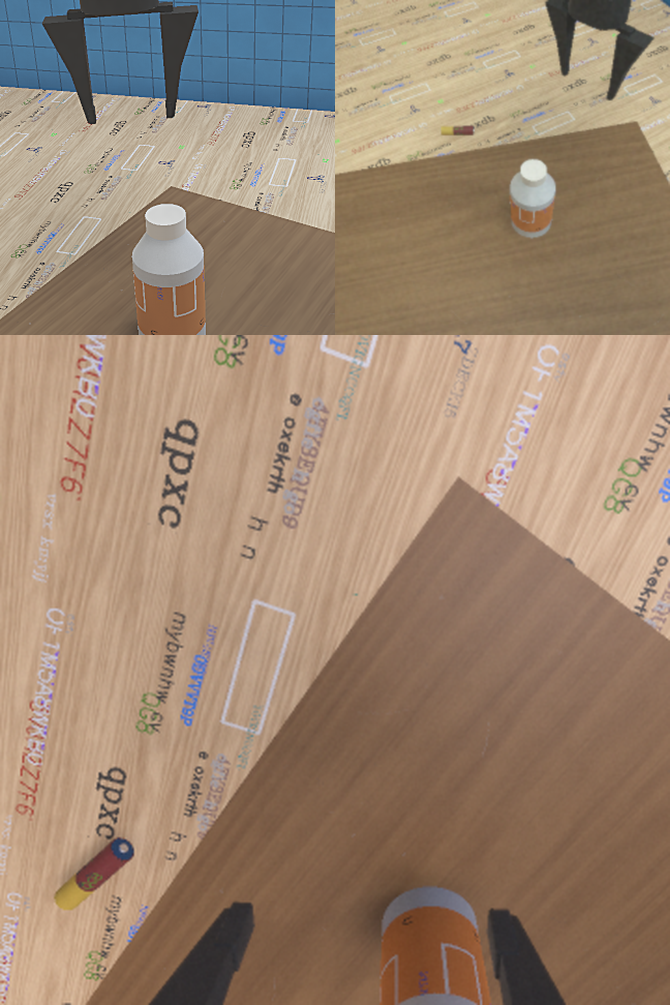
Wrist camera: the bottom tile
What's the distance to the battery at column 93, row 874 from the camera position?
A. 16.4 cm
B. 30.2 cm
B.
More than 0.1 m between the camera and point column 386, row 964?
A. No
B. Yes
B.
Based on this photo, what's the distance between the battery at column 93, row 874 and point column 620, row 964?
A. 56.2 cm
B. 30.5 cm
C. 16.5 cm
B.
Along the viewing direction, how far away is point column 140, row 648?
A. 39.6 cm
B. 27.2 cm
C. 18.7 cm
B.
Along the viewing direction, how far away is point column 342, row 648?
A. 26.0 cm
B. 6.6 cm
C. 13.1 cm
A.
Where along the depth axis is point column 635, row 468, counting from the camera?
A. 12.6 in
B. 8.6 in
B.
